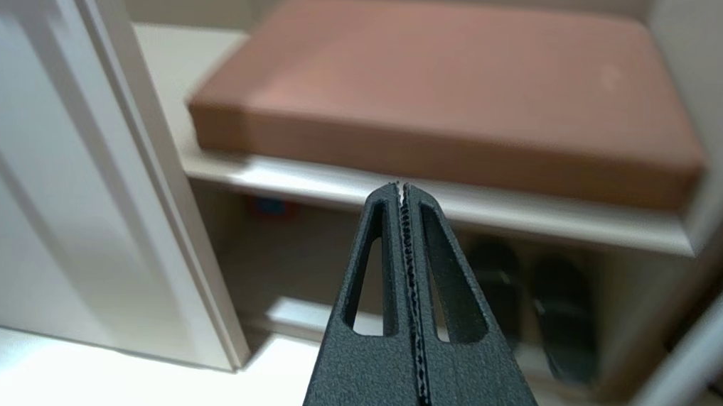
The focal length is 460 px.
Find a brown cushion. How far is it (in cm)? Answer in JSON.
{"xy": [475, 94], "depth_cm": 62.9}
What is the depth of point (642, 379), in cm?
79.5
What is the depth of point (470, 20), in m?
0.808
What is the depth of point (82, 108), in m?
0.505
